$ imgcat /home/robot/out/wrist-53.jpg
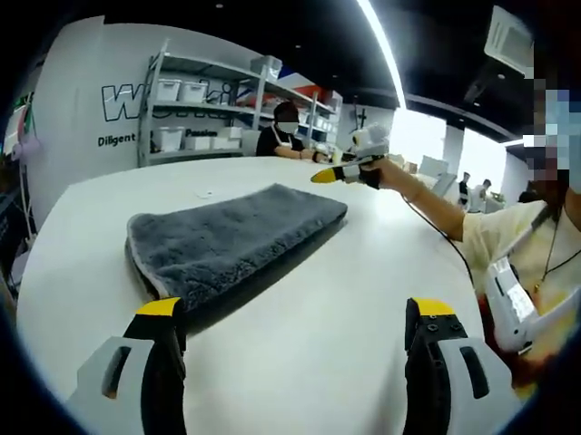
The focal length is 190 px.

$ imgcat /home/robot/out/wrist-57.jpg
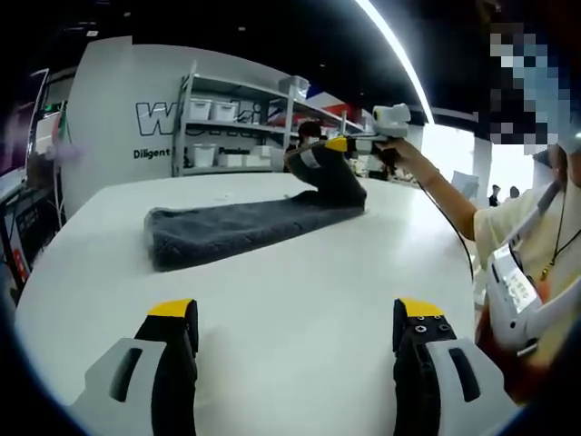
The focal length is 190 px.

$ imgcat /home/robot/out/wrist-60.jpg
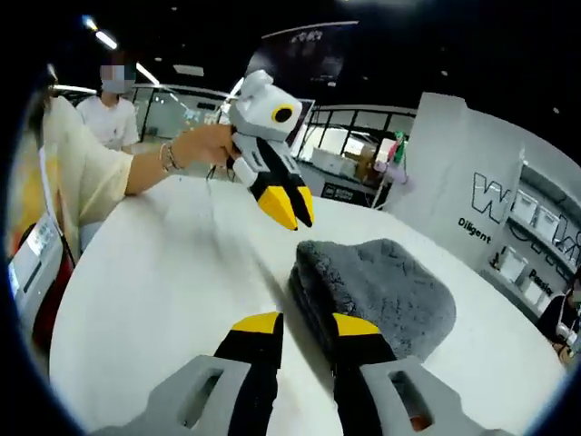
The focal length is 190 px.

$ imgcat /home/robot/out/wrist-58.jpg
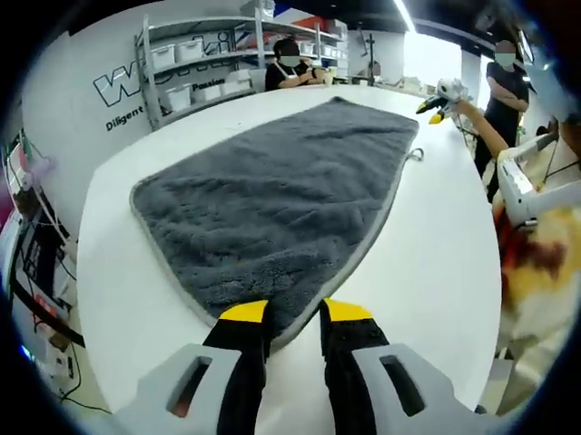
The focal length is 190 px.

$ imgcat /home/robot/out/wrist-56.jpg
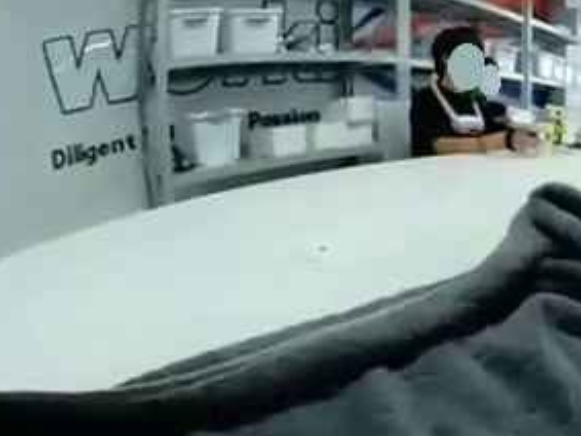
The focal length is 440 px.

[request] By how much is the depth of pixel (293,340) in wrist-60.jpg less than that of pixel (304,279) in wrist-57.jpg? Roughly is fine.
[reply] 3 cm.
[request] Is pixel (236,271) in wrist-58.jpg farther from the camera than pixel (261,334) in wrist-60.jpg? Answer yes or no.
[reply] Yes.
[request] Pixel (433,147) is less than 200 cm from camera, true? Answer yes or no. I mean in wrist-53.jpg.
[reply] No.
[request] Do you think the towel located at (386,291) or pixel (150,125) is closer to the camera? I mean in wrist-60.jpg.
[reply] The towel located at (386,291).
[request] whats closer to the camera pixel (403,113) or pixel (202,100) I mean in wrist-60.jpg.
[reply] Pixel (403,113).
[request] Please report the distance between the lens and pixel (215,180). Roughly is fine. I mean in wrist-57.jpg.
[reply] About 86 cm.
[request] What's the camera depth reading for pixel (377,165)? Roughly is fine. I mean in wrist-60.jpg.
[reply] About 208 cm.
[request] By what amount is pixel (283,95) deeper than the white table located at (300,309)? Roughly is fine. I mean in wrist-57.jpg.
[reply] About 226 cm.
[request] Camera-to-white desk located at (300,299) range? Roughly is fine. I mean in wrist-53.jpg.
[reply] About 18 cm.
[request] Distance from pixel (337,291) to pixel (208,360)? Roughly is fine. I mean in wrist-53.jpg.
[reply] About 15 cm.
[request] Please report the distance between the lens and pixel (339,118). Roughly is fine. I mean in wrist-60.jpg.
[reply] About 450 cm.
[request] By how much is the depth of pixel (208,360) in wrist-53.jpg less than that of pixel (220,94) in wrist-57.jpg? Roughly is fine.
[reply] 215 cm.
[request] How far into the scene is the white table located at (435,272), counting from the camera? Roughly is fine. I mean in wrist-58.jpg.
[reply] About 13 cm.
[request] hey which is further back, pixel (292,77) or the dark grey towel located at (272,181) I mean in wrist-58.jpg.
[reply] Pixel (292,77).
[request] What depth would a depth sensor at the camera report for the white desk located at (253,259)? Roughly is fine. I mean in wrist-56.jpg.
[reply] About 50 cm.
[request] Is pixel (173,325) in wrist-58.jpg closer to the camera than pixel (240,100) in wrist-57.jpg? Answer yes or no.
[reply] Yes.
